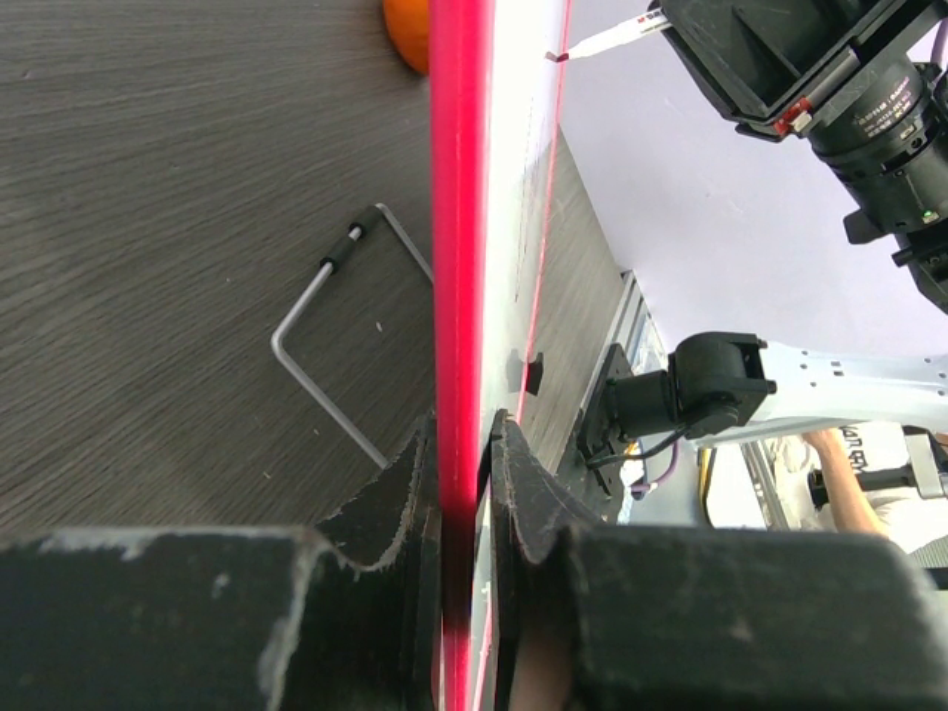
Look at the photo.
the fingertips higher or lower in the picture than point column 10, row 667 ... Higher.
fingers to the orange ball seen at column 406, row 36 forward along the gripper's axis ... 353 millimeters.
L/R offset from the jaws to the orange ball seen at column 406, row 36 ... Left: 42 millimeters.
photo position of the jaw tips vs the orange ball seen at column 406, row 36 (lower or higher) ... Lower.
